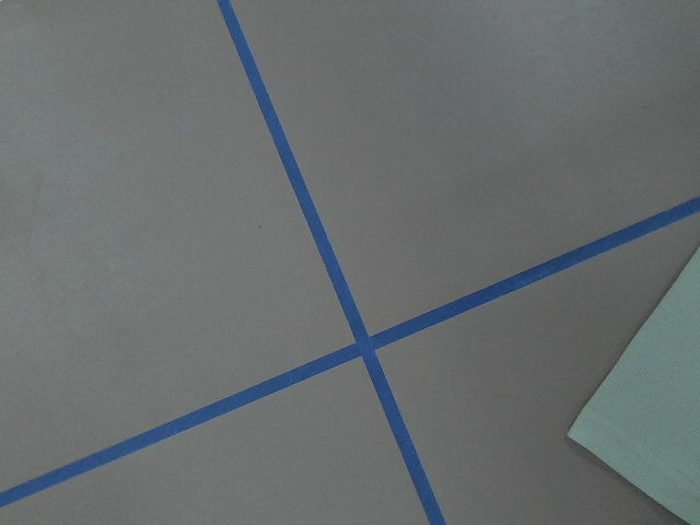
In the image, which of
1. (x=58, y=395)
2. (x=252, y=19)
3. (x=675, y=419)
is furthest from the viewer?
(x=252, y=19)

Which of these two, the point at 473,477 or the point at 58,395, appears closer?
the point at 473,477

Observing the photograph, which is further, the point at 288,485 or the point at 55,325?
the point at 55,325

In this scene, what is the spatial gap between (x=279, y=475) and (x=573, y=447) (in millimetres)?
211

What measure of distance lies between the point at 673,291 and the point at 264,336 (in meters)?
0.301

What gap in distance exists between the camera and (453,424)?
1.201 ft

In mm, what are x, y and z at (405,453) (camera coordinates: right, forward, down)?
(39, 365, 135)

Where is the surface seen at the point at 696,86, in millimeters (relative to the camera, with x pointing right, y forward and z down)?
(264, 386, -137)

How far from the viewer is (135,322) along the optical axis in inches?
15.39

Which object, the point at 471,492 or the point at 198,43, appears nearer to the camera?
the point at 471,492

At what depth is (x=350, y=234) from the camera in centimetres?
38.9

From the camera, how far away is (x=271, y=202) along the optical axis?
0.396m

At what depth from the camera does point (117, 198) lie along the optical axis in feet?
1.329

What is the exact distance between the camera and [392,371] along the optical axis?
14.71 inches

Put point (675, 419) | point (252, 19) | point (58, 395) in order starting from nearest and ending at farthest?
point (675, 419) < point (58, 395) < point (252, 19)

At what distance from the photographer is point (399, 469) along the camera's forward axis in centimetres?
36.4

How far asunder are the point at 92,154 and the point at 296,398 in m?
0.256

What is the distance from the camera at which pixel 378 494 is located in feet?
1.191

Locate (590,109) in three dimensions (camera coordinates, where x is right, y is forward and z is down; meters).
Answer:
(0.184, 0.389, -0.119)

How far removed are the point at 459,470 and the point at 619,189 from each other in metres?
0.238

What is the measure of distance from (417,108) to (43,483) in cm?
40.3

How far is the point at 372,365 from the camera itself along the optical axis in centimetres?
37.5

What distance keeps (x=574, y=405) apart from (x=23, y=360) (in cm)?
41.5
